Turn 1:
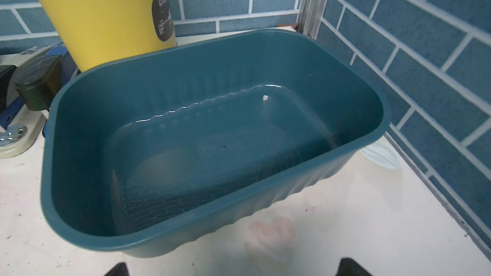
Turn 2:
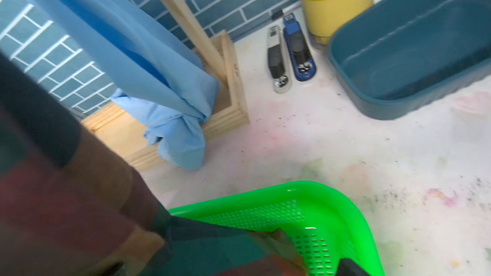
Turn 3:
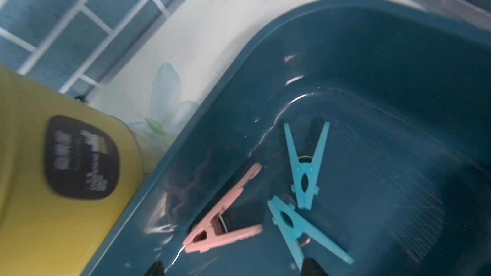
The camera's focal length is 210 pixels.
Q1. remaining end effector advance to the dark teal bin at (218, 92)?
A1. About 51 millimetres

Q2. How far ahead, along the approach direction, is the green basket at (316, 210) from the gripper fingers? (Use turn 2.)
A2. About 154 millimetres

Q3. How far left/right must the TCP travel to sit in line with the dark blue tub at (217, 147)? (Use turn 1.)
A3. Left: 14 millimetres

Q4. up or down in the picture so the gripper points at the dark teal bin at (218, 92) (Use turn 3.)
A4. Up

